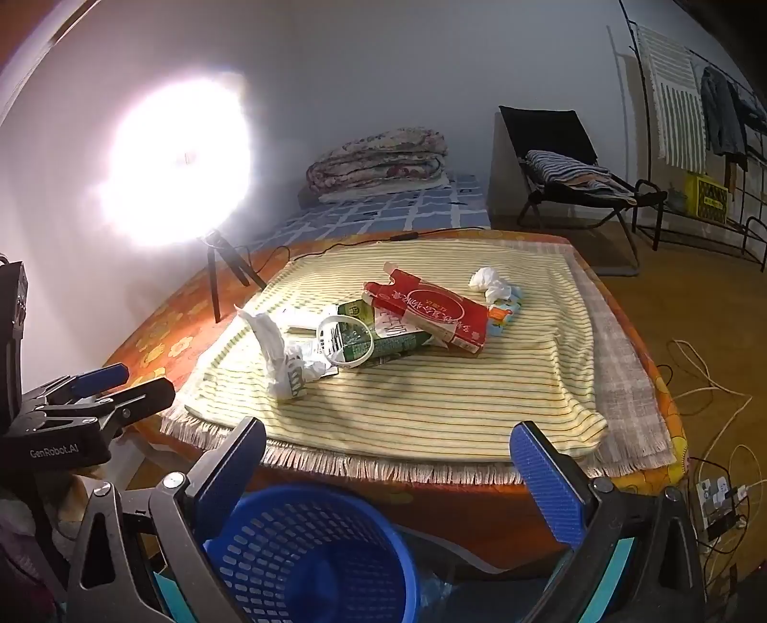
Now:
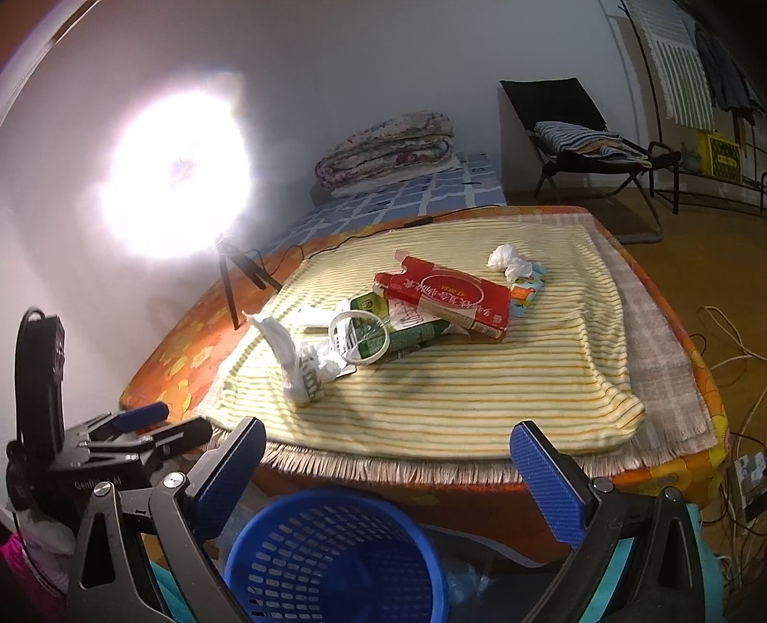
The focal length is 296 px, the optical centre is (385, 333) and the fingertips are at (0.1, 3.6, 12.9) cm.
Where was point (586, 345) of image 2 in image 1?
[557, 365]
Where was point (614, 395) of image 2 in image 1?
[580, 411]
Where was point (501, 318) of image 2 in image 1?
[479, 335]
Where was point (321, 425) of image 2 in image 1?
[303, 422]
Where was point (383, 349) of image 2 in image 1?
[367, 354]
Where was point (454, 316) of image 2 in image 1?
[436, 329]
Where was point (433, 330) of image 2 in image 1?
[415, 341]
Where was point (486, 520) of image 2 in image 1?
[454, 522]
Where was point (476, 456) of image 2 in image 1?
[451, 459]
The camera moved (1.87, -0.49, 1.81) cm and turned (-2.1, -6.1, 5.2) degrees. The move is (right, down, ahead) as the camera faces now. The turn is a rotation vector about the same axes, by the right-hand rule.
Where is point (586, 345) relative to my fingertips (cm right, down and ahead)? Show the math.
In image 1: (557, 365)
Lens distortion: too large to triangulate
Depth: about 24.8 cm
Right of the camera: about 20.4 cm
Down from the camera: about 1.2 cm
From the fingertips = (right, down, depth) - fingertips = (20.4, 1.2, 24.8) - (0.1, 3.6, 12.9) = (20.3, -2.4, 11.9) cm
Would closing now pinch that exact spot? no
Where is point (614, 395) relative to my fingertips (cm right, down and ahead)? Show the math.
In image 1: (580, 411)
Lens distortion: too large to triangulate
Depth: about 19.1 cm
Right of the camera: about 19.4 cm
Down from the camera: about 5.3 cm
From the fingertips = (right, down, depth) - fingertips = (19.4, 5.3, 19.1) - (0.1, 3.6, 12.9) = (19.3, 1.7, 6.2) cm
Would closing now pinch that exact spot? no
